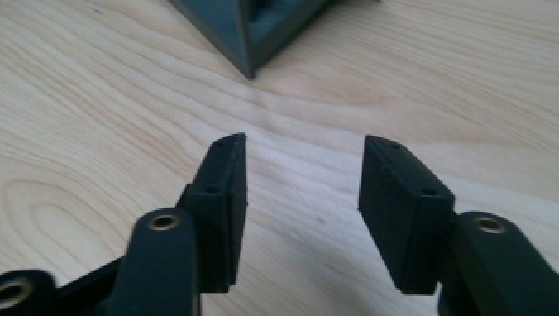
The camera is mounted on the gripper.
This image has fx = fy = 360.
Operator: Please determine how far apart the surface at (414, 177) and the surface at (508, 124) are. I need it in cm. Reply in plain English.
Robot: Looks like 10.2 centimeters.
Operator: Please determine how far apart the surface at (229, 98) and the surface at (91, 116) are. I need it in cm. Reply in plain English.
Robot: Looks like 6.9 centimeters.
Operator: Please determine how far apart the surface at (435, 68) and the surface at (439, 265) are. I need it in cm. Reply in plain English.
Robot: Looks like 12.4 centimeters.
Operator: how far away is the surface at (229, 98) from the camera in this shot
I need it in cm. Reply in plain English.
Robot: I'd estimate 17.5 centimeters.
